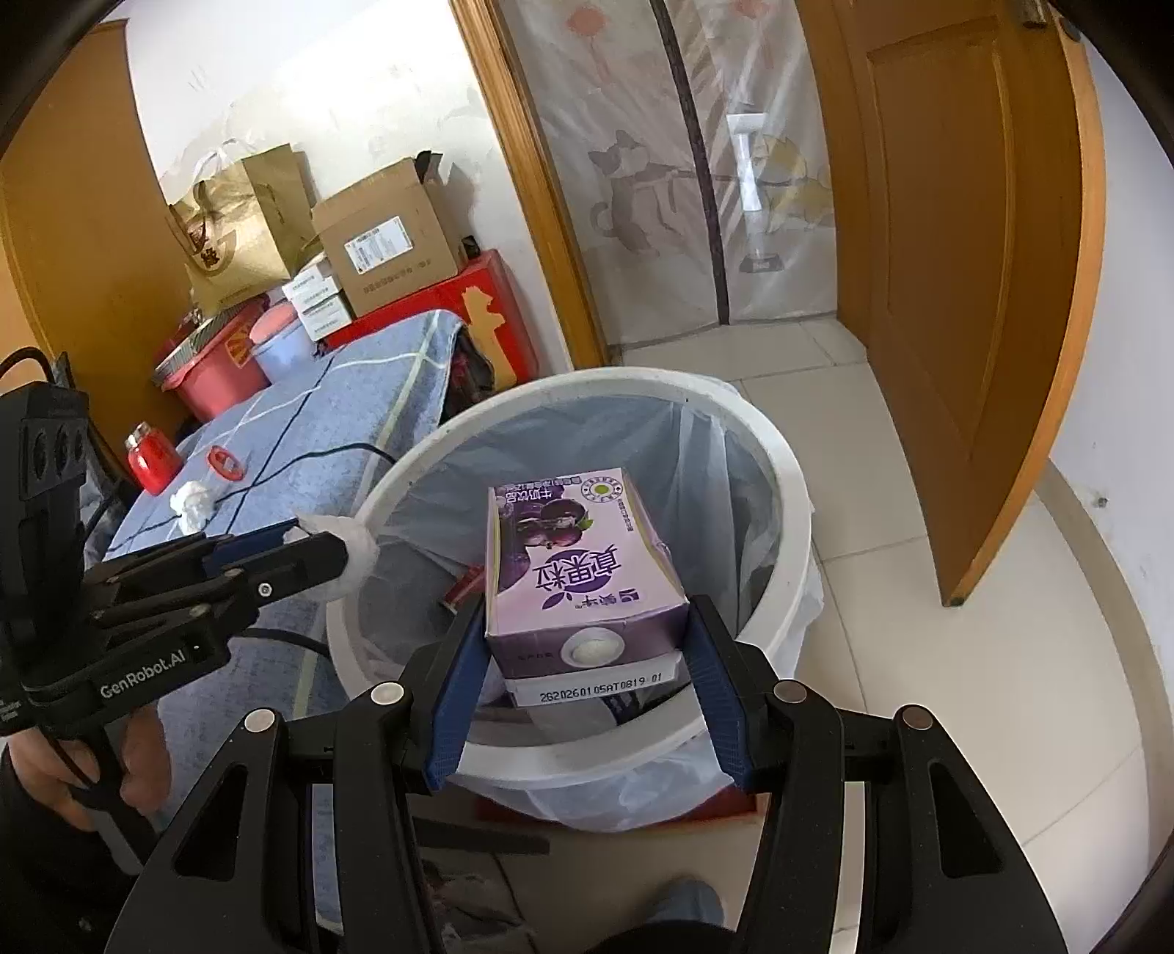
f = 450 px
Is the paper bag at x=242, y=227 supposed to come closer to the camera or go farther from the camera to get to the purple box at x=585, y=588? closer
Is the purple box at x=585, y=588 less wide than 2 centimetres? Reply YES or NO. NO
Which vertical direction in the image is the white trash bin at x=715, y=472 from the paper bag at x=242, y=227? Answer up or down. down
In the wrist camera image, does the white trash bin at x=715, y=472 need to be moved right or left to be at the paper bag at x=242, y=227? left
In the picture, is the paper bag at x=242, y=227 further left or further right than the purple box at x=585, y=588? left
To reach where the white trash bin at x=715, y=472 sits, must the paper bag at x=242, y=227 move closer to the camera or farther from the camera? closer
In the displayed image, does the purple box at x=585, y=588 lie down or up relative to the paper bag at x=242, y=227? down
